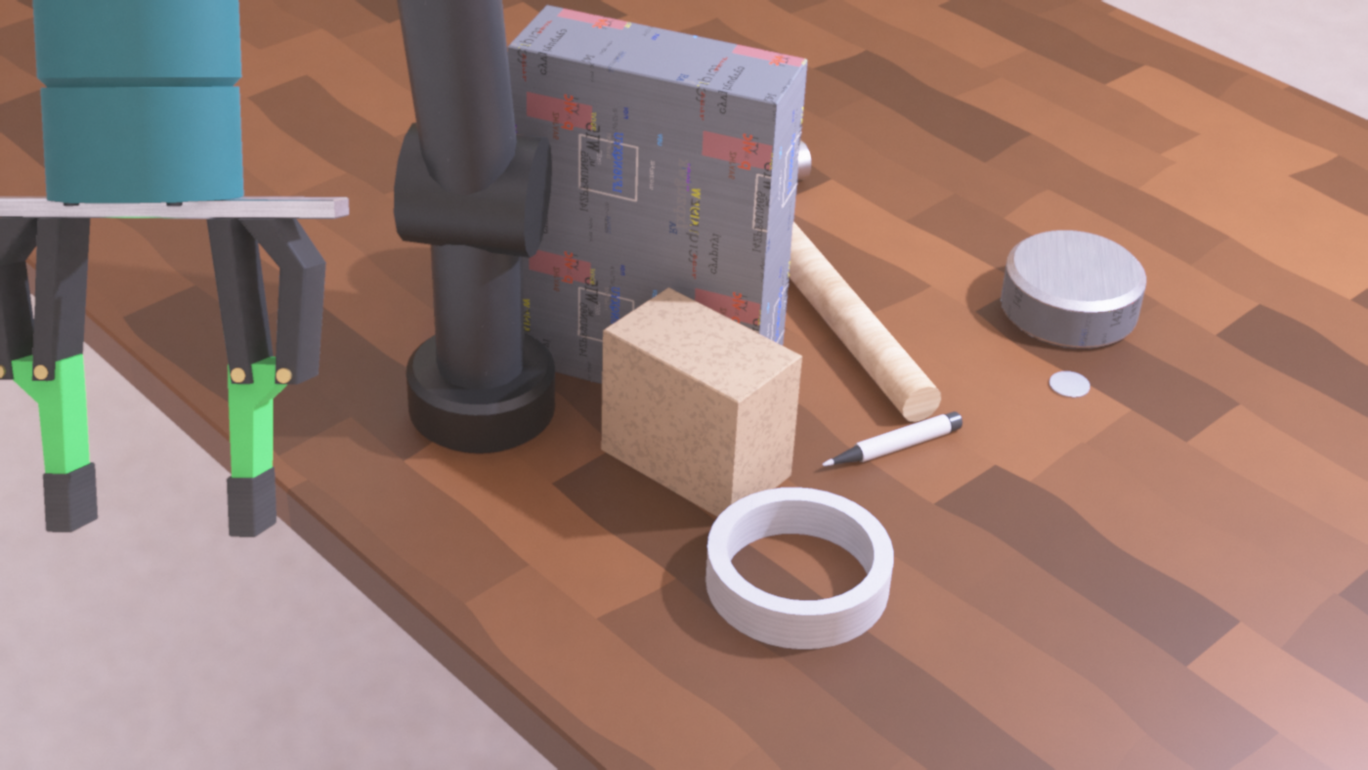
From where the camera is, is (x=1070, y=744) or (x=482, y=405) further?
(x=482, y=405)

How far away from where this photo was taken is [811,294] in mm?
1182

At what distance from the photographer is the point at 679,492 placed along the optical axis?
3.453 feet

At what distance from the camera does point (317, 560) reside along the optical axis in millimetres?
2072

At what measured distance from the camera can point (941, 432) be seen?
43.17 inches

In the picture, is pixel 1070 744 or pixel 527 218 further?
pixel 527 218

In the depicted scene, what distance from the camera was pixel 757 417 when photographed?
100.9cm

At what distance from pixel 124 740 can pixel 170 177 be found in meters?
1.385

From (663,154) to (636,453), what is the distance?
0.166 metres

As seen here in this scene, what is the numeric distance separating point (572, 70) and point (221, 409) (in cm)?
28.6

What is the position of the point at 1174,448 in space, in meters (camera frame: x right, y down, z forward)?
(0.280, 0.036, 1.102)

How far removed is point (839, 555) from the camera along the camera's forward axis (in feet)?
3.350

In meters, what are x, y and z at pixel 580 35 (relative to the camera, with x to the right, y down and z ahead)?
(-0.055, -0.185, 1.025)

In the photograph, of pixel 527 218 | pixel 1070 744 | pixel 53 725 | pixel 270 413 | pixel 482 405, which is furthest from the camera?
pixel 53 725

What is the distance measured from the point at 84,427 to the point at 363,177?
26.30 inches

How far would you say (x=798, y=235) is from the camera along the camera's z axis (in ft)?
3.986

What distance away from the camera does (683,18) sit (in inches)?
58.80

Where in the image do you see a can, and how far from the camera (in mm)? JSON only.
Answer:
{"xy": [1073, 289], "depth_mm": 1162}
